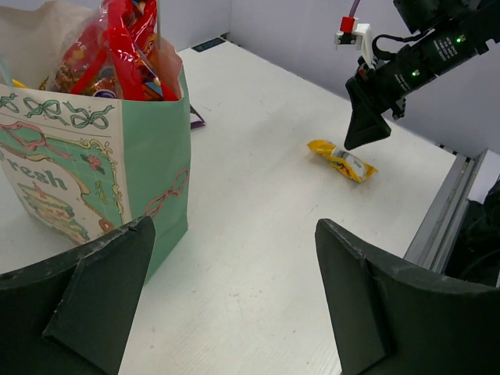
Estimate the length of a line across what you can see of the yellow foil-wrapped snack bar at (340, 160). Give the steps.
True size: about 12.2 cm
Edges: (310, 142), (368, 177)
Size in the image = sqrt((368 - 310)^2 + (177 - 142)^2) = 68 px
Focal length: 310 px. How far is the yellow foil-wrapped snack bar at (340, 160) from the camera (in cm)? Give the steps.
Depth = focal length * true size / size in the image = 310 * 12.2 / 68 = 55.6 cm
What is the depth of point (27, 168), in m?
0.293
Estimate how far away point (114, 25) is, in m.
0.249
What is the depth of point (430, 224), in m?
0.525
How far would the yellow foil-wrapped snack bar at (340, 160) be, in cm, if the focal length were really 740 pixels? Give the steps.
Depth = focal length * true size / size in the image = 740 * 12.2 / 68 = 132.8 cm
